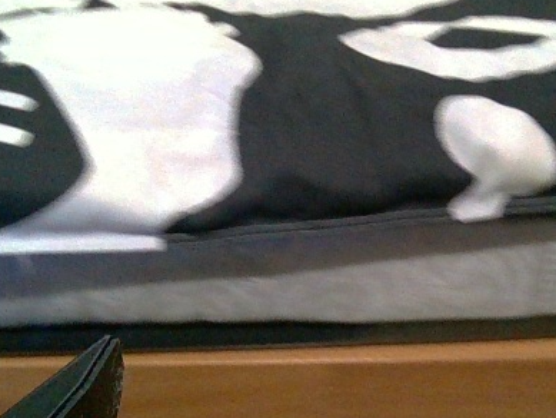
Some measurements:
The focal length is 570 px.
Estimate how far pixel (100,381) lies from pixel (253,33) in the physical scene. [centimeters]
22.6 centimetres
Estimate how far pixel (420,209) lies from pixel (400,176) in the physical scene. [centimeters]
1.5 centimetres
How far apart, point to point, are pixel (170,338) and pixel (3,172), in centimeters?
9.0 centimetres
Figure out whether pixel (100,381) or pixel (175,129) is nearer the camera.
Pixel (100,381)
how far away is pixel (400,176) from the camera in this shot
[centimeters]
21.3 centimetres
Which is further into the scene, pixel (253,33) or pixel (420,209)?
Pixel (253,33)
